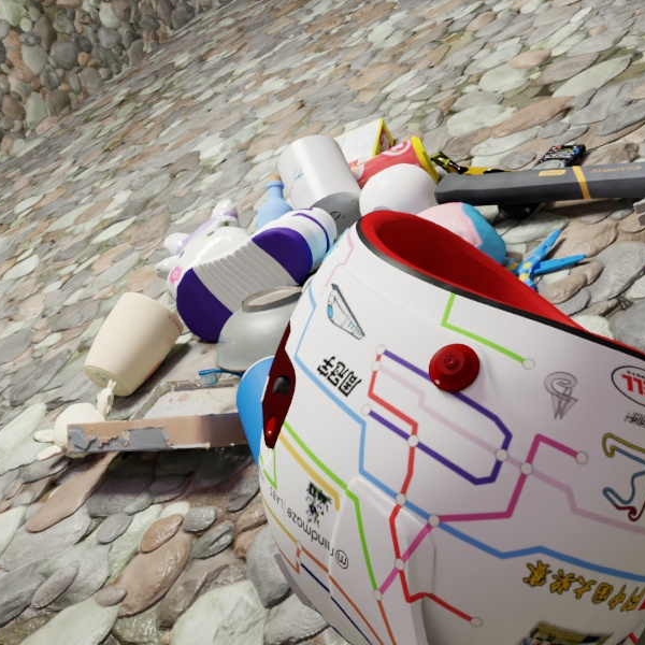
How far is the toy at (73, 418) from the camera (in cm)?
109.3
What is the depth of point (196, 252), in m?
1.260
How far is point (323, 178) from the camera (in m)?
1.172
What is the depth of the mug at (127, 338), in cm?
118.8
